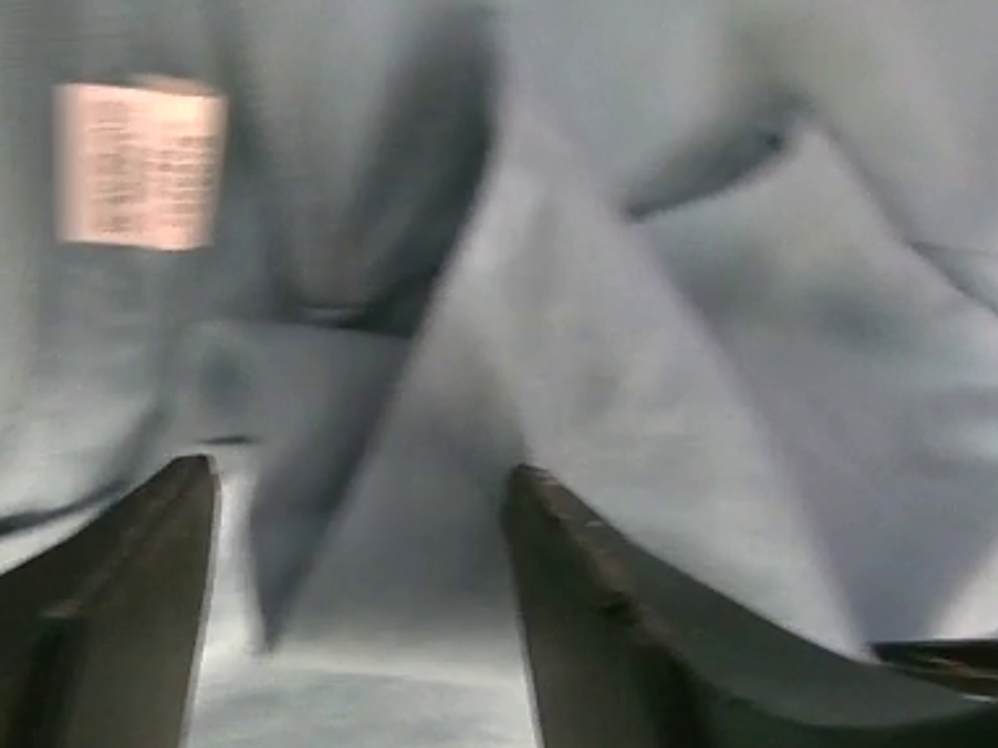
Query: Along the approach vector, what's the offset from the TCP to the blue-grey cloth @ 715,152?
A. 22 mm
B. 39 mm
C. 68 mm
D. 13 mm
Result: C
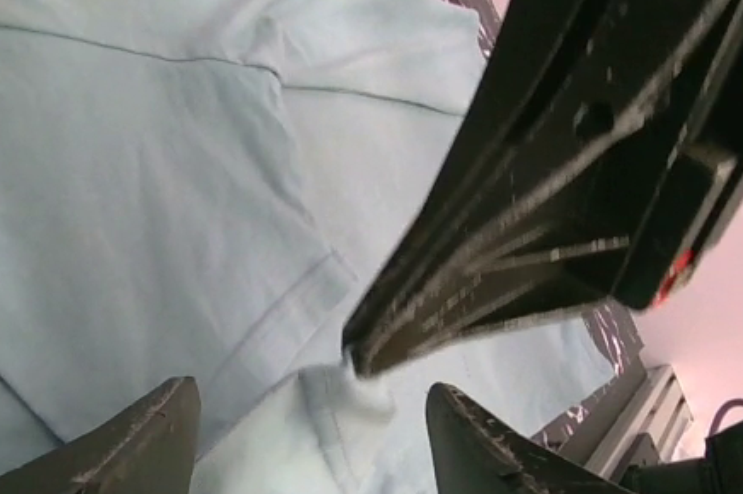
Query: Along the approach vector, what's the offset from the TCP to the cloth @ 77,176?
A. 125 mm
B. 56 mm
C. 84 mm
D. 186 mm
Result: A
